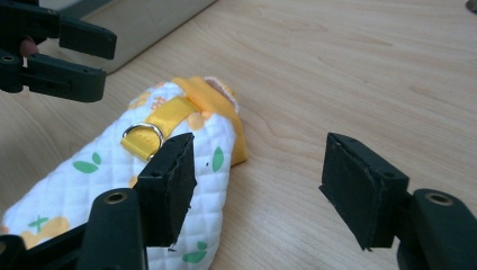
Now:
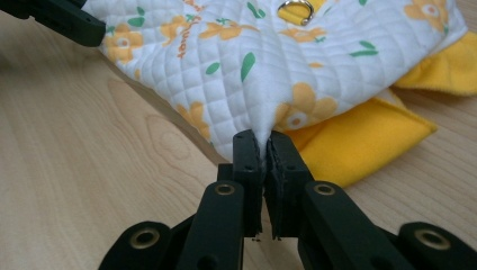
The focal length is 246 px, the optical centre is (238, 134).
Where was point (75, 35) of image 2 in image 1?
moved
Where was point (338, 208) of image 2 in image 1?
on the gripper
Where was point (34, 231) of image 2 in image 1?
out of view
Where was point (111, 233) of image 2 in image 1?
out of view
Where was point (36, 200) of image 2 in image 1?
out of view
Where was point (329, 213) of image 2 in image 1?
on the gripper
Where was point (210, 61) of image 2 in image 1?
hidden
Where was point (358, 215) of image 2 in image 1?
on the gripper
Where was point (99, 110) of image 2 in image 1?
hidden
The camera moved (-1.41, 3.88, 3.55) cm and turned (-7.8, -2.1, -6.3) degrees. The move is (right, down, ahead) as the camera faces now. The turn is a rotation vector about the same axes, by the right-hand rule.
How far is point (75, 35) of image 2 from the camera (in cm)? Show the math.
In image 1: it moved, so can't triangulate
Depth by eye ≈ 17.5 cm
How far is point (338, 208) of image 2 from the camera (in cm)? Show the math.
In image 1: it moves with the camera, so can't triangulate
Depth by eye ≈ 6.1 cm
